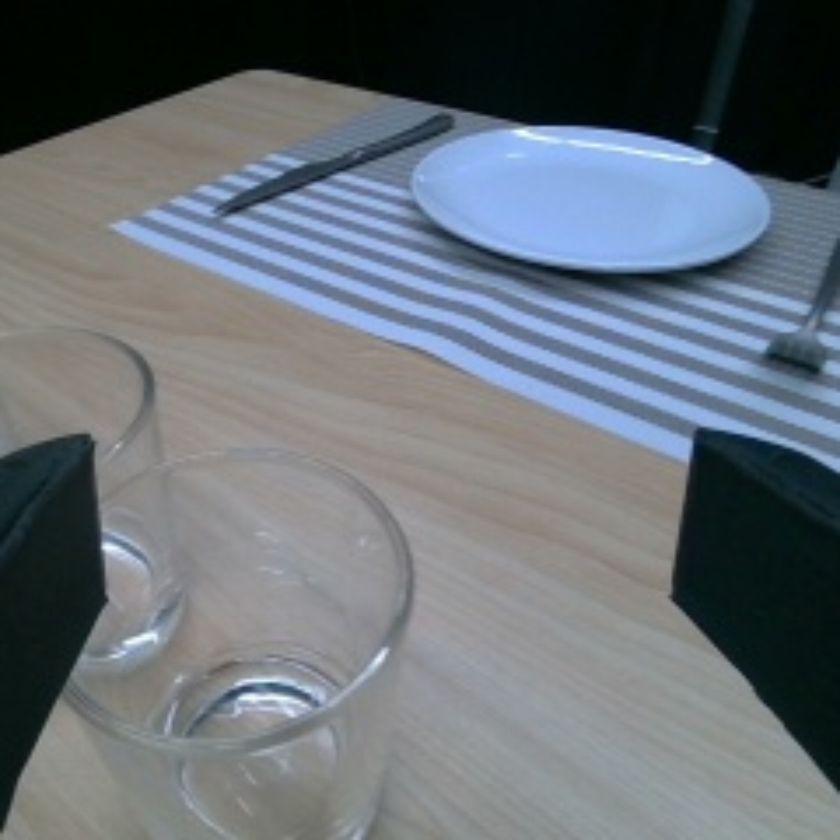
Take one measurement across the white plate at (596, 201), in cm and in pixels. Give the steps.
True span ≈ 19.8 cm
Opposite edges: (413, 183), (769, 215)
Span in pixels = sqrt((769 - 413)^2 + (215 - 183)^2) = 357 px
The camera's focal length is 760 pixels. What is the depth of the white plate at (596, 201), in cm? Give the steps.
Depth = focal length * true span / span in pixels = 760 * 19.8 / 357 = 42.2 cm
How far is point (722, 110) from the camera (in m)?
2.031
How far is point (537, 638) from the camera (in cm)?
23.5
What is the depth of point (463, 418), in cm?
31.7
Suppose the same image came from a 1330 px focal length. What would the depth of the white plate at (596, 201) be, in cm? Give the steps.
Depth = focal length * true span / span in pixels = 1330 * 19.8 / 357 = 73.8 cm
